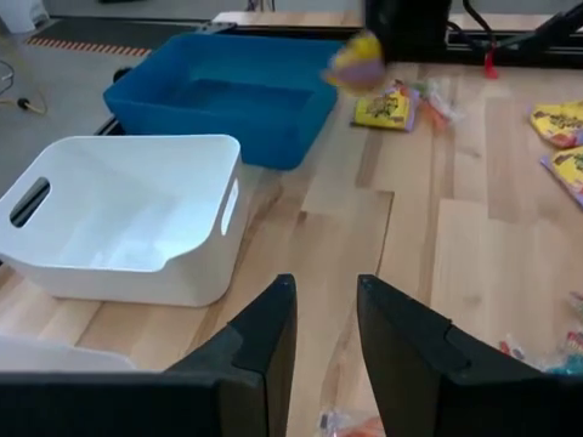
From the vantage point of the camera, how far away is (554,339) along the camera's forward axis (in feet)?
0.93

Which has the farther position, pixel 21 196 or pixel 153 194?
pixel 153 194

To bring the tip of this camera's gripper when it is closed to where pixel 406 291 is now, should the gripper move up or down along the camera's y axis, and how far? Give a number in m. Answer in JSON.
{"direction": "down", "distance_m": 0.040}

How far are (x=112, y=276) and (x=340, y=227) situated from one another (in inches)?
8.00

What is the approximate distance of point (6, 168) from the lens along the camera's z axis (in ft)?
6.68

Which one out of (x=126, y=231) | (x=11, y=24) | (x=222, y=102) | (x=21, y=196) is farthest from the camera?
(x=11, y=24)

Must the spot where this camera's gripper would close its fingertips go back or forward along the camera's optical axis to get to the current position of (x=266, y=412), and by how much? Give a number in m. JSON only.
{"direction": "back", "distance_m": 0.049}

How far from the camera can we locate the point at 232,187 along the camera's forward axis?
12.97 inches

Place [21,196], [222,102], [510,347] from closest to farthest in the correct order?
[510,347]
[21,196]
[222,102]

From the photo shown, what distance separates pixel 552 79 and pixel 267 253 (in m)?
0.45

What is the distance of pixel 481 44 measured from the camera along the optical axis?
1.816 feet

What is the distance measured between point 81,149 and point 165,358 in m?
0.22

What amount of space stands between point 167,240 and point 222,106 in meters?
0.25

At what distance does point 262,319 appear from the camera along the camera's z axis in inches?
3.00

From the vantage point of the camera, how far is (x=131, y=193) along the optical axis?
41.8cm

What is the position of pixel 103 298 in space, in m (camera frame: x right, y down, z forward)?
(-0.162, 0.068, 0.336)

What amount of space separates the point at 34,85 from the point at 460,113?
9.933 ft

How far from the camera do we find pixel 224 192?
1.002 feet

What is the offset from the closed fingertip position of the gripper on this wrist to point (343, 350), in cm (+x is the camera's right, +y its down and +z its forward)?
(2.9, 7.9, 18.5)

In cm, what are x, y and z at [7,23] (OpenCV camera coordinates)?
(-240.3, -165.2, 330.9)

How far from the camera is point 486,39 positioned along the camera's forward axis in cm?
55.9

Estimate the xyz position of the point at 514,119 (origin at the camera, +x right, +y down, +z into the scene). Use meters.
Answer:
(0.263, -0.117, 0.463)

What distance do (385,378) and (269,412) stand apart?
0.098 ft

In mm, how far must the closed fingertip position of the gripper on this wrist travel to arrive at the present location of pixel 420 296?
233

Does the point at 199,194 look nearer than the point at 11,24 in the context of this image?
Yes

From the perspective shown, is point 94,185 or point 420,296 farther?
point 94,185

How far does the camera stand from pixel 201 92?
0.58 metres
